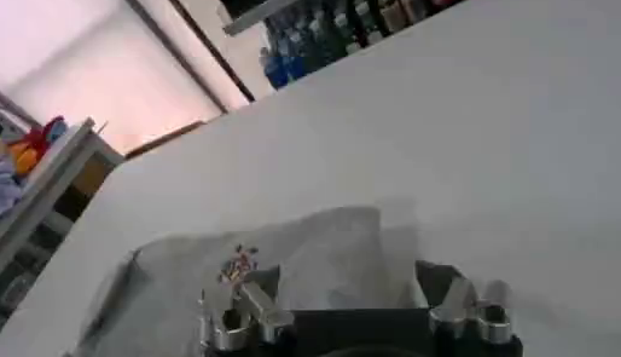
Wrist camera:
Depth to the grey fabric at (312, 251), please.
12 inches
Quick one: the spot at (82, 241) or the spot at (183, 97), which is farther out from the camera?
the spot at (183, 97)
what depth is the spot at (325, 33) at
49 inches
